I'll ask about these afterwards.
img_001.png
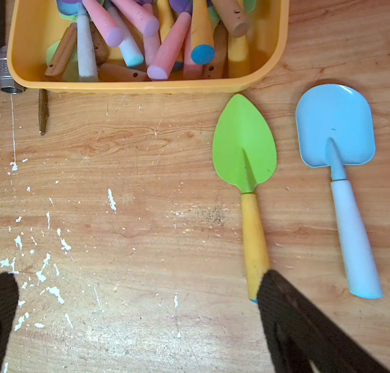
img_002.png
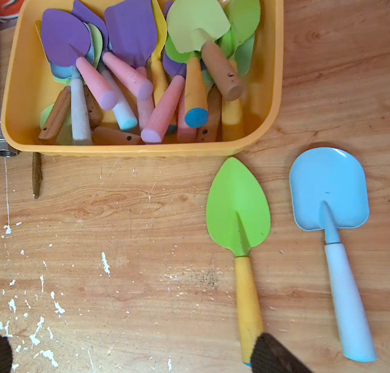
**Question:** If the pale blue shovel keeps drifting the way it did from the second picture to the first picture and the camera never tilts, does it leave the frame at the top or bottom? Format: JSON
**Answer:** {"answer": "top"}

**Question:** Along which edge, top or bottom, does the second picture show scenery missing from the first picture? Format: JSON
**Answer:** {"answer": "top"}

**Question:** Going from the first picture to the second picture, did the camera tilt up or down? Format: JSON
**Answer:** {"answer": "up"}

